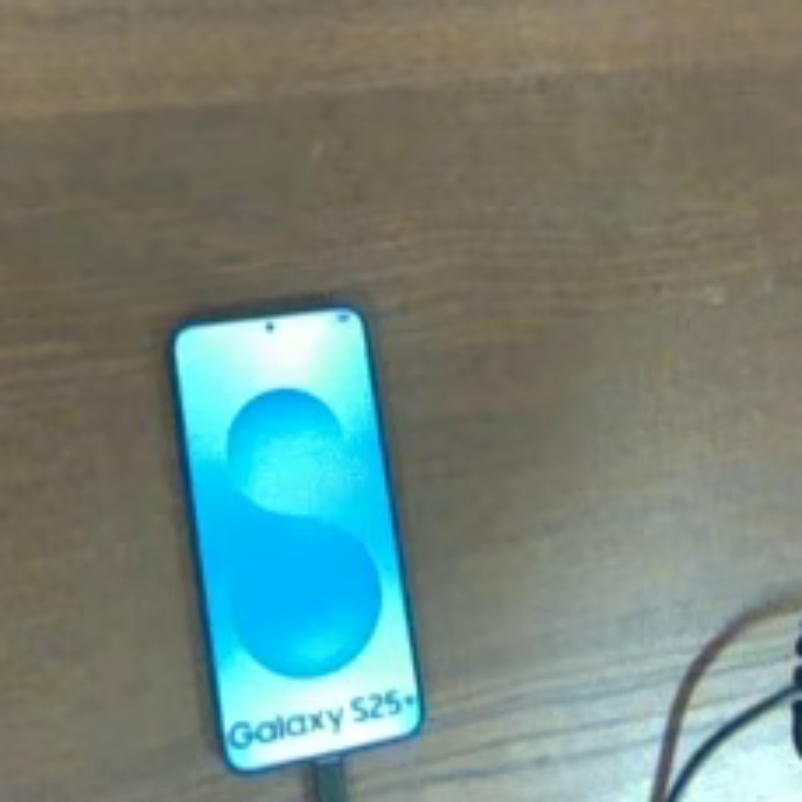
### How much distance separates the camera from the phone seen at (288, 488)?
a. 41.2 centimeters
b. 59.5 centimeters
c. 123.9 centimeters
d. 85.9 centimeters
a. 41.2 centimeters

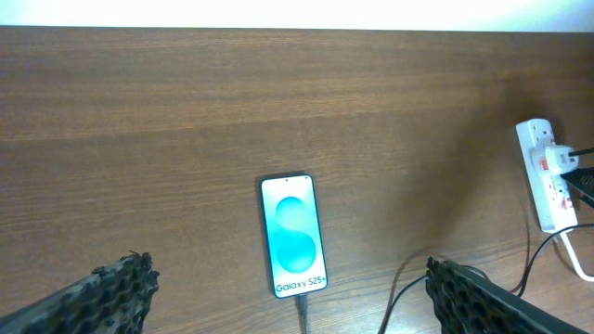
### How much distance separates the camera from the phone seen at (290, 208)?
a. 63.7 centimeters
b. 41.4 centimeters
b. 41.4 centimeters

